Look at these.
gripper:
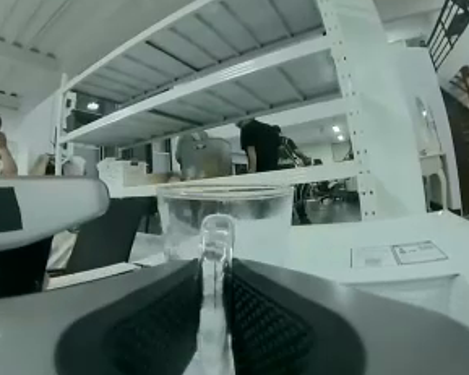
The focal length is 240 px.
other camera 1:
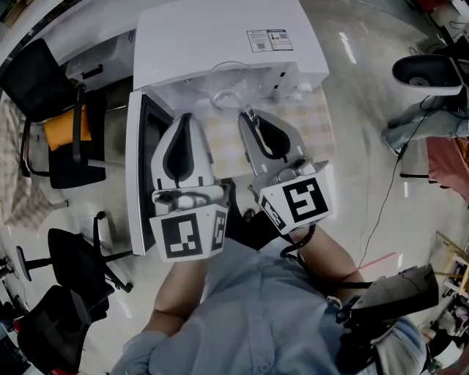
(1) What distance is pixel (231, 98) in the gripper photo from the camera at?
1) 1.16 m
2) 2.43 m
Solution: 1)
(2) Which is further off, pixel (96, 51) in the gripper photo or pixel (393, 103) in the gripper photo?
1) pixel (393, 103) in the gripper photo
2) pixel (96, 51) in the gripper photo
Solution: 2)
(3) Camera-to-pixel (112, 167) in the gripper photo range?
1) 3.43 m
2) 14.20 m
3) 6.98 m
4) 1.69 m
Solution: 4)
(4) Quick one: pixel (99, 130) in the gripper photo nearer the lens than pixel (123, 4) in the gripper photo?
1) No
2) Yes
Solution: 2)
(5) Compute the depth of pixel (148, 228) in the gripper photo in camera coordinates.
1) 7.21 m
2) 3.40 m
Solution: 2)
